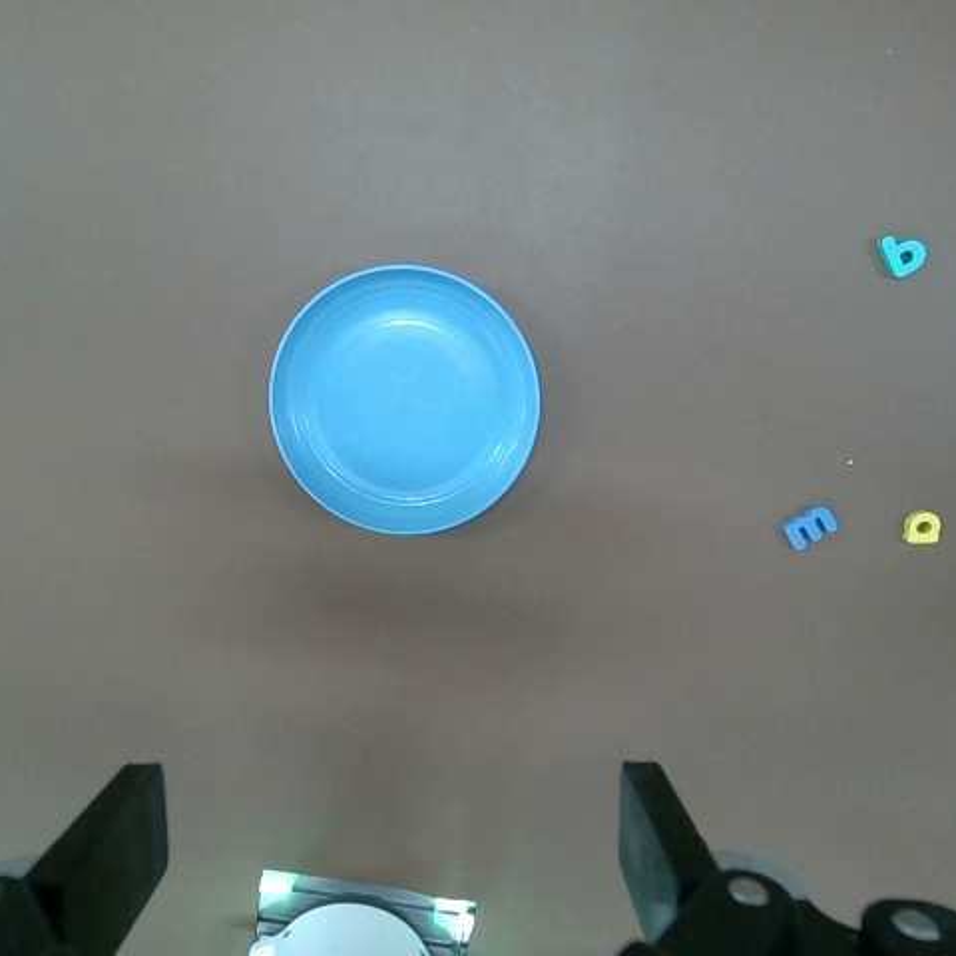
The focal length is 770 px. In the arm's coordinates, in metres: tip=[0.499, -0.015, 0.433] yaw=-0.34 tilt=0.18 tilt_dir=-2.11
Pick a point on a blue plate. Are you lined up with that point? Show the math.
Blue plate: at (405, 397)
Going straight down, the gripper lands at: (451, 417)
Error right in the image ~ -0.034 m
Error up in the image ~ 0.016 m
Image right, in the arm's axes = (cos(yaw), sin(yaw)) = (cos(-0.34), sin(-0.34)) = (0.943, -0.333)
Image up, in the arm's axes = (-sin(yaw), cos(yaw)) = (0.333, 0.943)
Move = error right * image right + error up * image up = -0.034 * (0.943, -0.333) + 0.016 * (0.333, 0.943) = (-0.027, 0.026) m
New position = tip + move = (0.499, -0.015) + (-0.027, 0.026) = (0.472, 0.011) m
Length of the move = sqrt((-0.027)**2 + 0.026**2) = 0.037 m
Lined up (within 0.02 m)? 0.037 >= 0.02, so no
